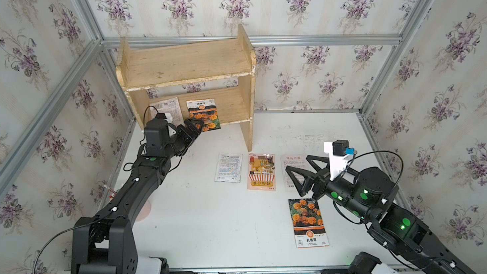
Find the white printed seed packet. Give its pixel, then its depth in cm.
(229, 165), 102.7 cm
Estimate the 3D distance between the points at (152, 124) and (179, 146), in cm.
11.3
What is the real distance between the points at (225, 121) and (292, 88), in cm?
45.2
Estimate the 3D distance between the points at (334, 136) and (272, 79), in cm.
39.5
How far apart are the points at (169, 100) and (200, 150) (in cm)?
26.0
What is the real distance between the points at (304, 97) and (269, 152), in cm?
35.6
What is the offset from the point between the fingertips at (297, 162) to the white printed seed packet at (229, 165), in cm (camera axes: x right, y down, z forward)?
-19.9, 5.7, 38.1
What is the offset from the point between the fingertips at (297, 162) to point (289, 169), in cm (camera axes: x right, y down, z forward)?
-3.0, 1.2, -4.2
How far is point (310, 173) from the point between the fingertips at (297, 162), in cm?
9.7
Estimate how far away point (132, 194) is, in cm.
51.0
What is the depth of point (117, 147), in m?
1.124
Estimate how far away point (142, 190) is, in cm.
53.1
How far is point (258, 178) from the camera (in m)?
0.984
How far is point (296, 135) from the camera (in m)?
1.133
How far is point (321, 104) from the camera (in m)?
1.262
